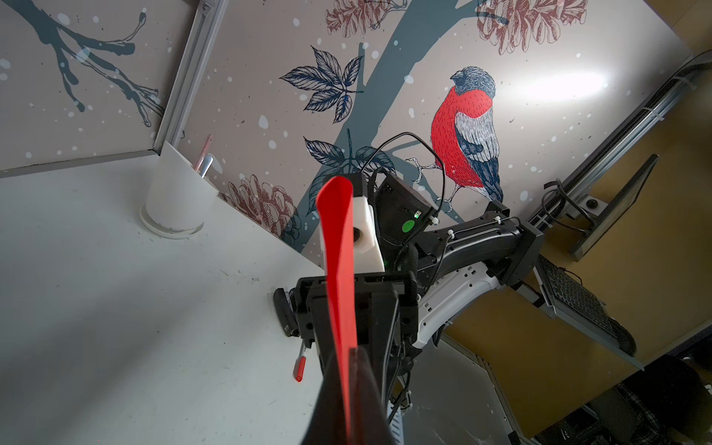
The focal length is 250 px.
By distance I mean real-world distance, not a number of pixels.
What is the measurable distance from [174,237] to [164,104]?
44.2cm

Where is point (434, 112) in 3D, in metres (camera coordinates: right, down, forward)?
(0.222, -0.263, 0.667)

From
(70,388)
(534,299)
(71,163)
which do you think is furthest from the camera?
(534,299)

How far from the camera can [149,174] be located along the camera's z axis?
634 mm

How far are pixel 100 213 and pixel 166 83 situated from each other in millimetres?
414

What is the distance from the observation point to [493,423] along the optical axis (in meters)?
0.686

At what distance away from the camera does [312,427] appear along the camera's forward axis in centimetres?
6.1

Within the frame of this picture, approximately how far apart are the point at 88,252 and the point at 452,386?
87.1 cm

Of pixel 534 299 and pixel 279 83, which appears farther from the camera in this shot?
pixel 534 299

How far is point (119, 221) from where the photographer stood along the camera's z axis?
487mm

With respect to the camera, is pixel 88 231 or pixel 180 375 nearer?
pixel 180 375

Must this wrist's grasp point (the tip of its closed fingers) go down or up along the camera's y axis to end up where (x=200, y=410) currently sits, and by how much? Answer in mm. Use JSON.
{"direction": "down", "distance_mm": 198}

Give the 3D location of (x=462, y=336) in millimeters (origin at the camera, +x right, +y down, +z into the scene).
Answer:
(412, 411, 923)

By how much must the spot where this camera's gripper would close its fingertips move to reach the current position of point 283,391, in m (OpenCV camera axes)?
(-0.117, 0.227, 0.330)

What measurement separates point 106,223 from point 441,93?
2.570 feet

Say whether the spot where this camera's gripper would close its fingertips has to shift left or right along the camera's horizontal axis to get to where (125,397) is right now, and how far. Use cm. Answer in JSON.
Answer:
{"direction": "left", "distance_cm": 28.0}

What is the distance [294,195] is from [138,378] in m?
0.539

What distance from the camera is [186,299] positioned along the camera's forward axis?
44.8cm

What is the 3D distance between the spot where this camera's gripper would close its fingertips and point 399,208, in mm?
184

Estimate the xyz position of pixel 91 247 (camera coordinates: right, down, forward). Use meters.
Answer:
(-0.438, 0.048, 0.419)

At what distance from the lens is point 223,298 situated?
493 mm

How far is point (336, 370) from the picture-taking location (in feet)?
0.264

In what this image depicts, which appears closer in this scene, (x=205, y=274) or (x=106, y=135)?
(x=205, y=274)

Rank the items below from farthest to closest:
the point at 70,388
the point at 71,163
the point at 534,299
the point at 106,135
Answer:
the point at 534,299 → the point at 106,135 → the point at 71,163 → the point at 70,388

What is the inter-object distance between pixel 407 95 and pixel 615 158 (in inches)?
21.23

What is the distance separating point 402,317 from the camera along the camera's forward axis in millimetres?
220

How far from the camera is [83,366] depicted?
1.012 feet
